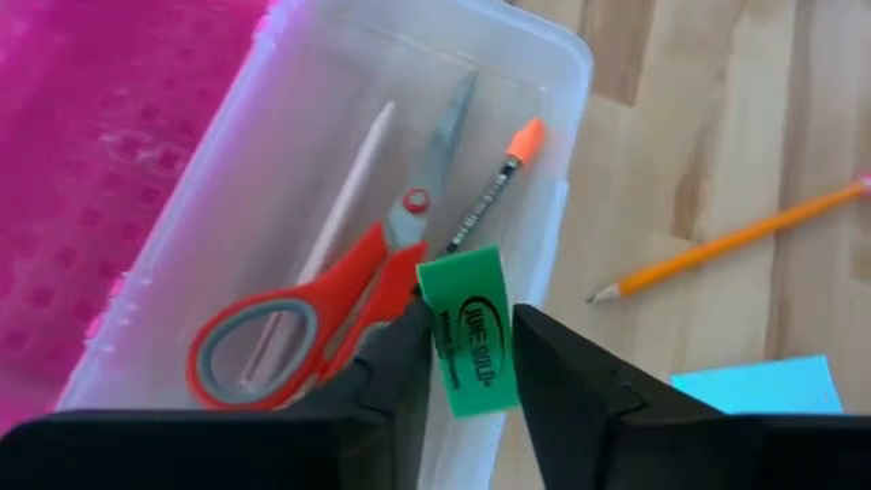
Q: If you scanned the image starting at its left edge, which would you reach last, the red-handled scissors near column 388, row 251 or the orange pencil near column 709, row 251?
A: the orange pencil
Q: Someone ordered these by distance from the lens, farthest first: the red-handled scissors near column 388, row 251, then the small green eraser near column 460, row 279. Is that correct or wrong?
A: correct
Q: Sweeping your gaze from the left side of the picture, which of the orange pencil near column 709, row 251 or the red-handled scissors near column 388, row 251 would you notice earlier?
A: the red-handled scissors
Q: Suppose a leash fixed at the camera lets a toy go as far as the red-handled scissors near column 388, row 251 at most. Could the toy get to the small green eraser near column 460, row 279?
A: yes
